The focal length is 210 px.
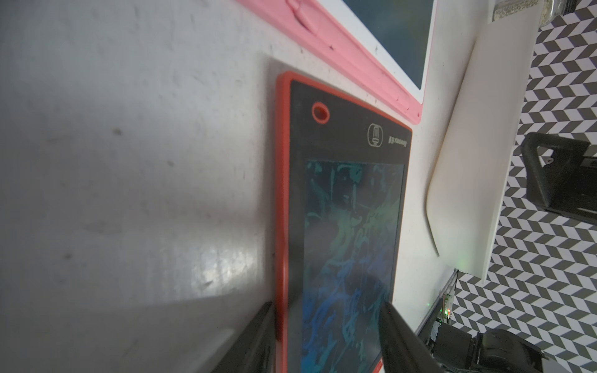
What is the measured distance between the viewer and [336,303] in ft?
0.37

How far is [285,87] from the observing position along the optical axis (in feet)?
0.23

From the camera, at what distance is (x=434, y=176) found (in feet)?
0.86

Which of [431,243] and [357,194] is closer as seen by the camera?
[357,194]

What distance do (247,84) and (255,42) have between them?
0.01 metres

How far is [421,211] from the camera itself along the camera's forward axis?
256mm

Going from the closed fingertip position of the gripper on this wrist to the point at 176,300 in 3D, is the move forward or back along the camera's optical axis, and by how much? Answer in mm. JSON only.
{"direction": "back", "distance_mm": 30}

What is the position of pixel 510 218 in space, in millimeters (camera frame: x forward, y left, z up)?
(563, -534, -52)

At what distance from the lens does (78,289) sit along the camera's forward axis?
4.9 cm

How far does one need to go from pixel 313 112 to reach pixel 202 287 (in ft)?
0.23

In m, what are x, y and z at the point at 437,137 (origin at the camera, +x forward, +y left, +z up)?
(0.258, -0.154, 0.069)

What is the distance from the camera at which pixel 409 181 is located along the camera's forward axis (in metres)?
0.20

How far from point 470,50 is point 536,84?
0.39 m

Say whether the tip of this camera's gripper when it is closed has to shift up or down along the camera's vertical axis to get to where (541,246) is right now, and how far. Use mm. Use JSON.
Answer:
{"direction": "down", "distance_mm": 65}

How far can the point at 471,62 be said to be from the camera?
12.25 inches

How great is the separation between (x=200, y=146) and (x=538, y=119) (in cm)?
77.2

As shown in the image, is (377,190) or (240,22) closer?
(240,22)

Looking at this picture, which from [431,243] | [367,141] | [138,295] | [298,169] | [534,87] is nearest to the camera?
[138,295]

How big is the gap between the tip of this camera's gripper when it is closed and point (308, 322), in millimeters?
4

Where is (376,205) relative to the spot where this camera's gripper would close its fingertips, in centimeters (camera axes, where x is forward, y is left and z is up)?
(3.6, -4.0, 4.5)

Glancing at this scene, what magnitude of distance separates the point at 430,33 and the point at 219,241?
208 mm

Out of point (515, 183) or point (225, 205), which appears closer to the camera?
point (225, 205)

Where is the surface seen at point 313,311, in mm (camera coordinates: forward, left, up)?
(98, 0, -50)

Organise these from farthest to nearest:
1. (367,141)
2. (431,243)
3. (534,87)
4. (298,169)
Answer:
(534,87) > (431,243) > (367,141) > (298,169)

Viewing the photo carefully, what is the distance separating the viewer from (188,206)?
0.209ft

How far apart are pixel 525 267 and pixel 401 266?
0.57 metres

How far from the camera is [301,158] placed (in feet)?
0.26
